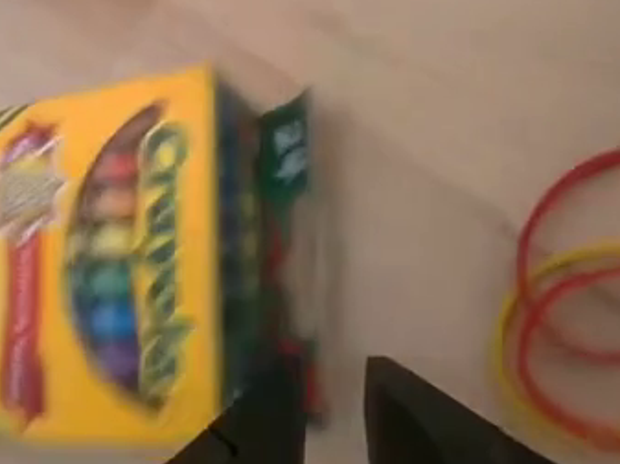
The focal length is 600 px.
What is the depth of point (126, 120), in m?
0.117
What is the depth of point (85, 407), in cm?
11.5
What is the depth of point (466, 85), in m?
0.121
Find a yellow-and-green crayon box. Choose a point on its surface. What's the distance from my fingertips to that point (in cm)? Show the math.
Where the fingertips would meet: at (346, 379), depth ≈ 10.9 cm
Yellow-and-green crayon box: at (45, 247), depth ≈ 12.1 cm
Ahead = object depth − fingertip depth = 12.1 − 10.9 = 1.2 cm
Right of the fingertips ≈ -6.0 cm
Down from the fingertips ≈ -2.5 cm
Straight-line distance = √(ahead² + right² + down²) = √(1.2² + (-6.0)² + (-2.5)²) = 6.6 cm
